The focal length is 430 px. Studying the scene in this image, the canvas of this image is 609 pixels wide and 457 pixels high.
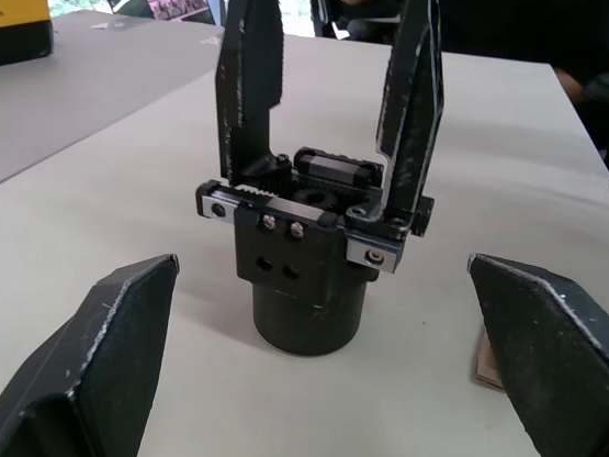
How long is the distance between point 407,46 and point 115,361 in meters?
0.10

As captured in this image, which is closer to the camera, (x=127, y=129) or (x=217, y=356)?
(x=217, y=356)

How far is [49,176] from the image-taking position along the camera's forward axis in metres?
0.29

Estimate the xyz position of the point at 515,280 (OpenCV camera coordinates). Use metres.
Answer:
(0.041, 0.010, 0.084)

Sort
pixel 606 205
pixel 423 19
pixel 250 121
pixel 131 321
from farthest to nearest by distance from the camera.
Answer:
pixel 606 205 > pixel 250 121 > pixel 423 19 > pixel 131 321

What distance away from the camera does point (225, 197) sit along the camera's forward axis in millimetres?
154

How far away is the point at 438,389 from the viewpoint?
163 mm

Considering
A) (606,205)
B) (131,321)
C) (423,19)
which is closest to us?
(131,321)

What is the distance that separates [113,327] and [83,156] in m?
0.29

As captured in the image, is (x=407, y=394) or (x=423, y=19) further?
(x=407, y=394)

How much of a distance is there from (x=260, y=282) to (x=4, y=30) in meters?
0.53

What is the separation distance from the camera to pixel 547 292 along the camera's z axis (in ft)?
0.25

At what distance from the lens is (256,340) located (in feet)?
0.59

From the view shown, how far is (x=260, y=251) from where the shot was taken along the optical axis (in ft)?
0.47

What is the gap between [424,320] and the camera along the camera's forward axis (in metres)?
0.19

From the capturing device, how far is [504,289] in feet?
0.29

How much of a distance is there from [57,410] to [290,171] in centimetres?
13.0

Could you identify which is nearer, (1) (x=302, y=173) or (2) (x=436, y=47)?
(2) (x=436, y=47)

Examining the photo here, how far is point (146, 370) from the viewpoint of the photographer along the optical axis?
3.04 inches

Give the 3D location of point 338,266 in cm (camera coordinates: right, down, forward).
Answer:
(1.1, 1.2, 14.0)

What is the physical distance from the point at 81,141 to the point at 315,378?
281 millimetres

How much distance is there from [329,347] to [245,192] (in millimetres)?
71

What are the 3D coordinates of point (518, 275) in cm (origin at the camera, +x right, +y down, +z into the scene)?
(4.1, 0.9, 8.3)
